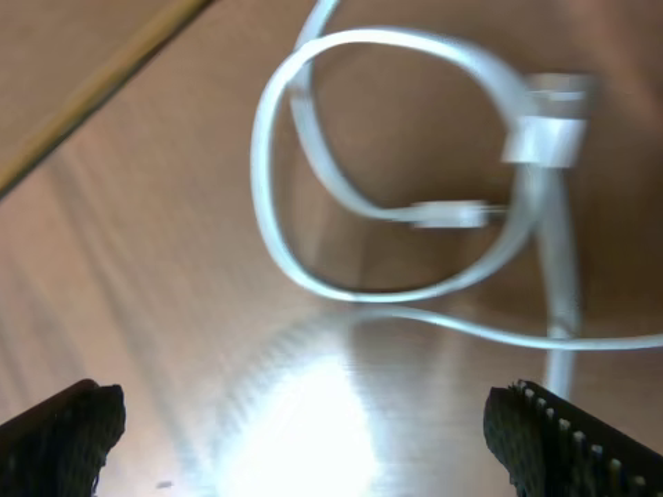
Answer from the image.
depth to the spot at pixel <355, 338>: 15.7cm
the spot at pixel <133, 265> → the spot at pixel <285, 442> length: 9.5cm
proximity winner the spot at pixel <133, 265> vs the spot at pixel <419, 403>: The spot at pixel <419, 403>
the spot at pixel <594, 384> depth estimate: 13.5cm
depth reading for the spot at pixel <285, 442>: 16.5cm
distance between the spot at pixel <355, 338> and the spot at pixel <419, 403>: 3.0cm
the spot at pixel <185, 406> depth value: 17.8cm
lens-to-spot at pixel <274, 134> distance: 16.6cm
